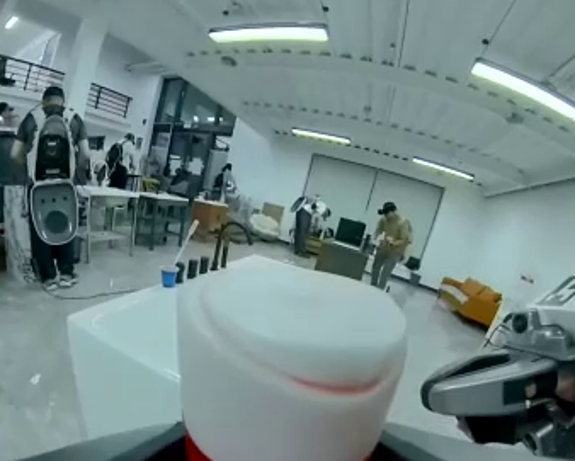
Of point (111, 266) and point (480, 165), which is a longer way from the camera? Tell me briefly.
Of the two, point (111, 266) and point (480, 165), the farther is point (480, 165).
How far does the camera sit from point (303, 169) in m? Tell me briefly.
Relative to the camera, point (303, 169) sits at a depth of 5.63 m.
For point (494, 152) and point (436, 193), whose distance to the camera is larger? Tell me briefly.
Of point (494, 152) and point (436, 193), the camera is farther from point (436, 193).
